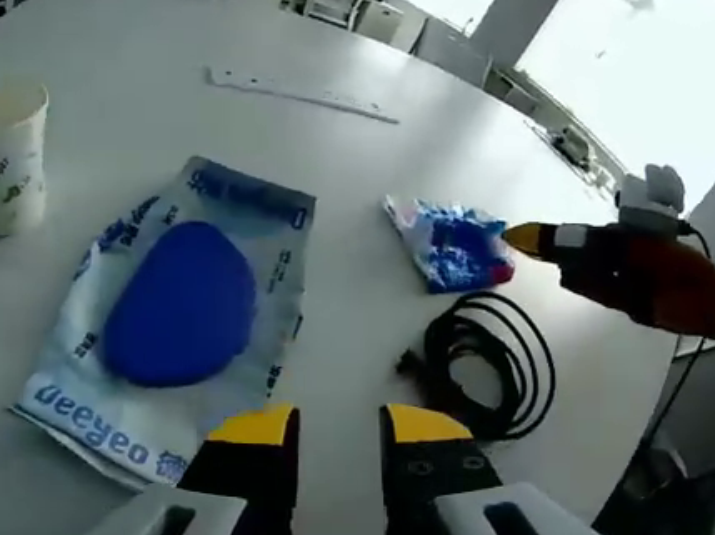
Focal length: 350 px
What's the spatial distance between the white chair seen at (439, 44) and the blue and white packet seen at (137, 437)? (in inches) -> Approx. 63.8 in
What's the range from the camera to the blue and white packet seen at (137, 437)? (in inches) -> Approx. 4.8 in
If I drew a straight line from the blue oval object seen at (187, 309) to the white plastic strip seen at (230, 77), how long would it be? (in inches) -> Approx. 13.1 in
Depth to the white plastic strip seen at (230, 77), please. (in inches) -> Approx. 15.2 in
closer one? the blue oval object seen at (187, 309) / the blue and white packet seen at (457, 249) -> The blue oval object
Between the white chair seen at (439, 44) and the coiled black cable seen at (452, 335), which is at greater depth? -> The white chair
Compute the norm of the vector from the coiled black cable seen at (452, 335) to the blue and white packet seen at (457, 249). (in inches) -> Approx. 4.2 in
